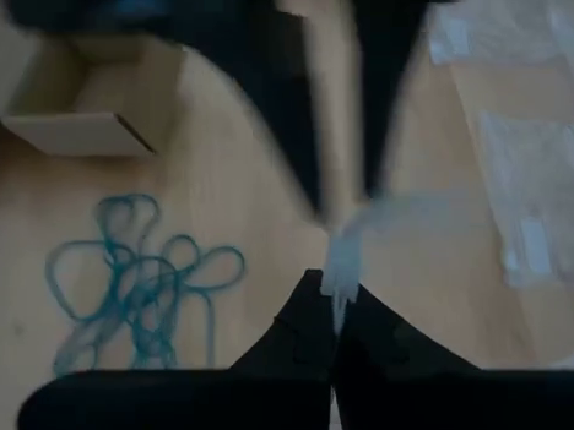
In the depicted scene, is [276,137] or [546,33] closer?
[276,137]

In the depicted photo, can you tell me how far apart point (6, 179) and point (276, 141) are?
30.9 cm

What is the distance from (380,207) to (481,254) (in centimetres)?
9.1

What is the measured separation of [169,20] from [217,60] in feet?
0.051

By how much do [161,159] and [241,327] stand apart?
158 millimetres

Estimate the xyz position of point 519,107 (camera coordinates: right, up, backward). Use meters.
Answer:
(0.227, 0.105, -0.381)

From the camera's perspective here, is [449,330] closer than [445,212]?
Yes

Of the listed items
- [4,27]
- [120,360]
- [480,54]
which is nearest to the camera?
[120,360]

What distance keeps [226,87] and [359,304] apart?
0.332 meters

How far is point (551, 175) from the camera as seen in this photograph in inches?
13.91

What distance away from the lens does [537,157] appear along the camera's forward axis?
360mm

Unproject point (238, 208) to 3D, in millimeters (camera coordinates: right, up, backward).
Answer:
(-40, 5, -330)

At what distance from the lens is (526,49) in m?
0.409

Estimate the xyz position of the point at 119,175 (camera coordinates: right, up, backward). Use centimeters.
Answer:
(-14.1, 3.3, -33.7)

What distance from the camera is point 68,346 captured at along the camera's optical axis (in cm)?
28.5

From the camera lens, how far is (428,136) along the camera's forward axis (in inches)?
14.32

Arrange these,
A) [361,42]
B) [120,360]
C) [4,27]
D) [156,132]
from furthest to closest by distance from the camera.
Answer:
1. [4,27]
2. [156,132]
3. [120,360]
4. [361,42]

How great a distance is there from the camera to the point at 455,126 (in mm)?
369

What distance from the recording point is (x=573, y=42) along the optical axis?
1.366 ft

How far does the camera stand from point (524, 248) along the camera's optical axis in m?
0.326

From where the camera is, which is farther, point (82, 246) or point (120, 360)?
point (82, 246)

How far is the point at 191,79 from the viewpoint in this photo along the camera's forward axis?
1.237 feet

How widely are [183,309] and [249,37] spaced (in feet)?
0.774
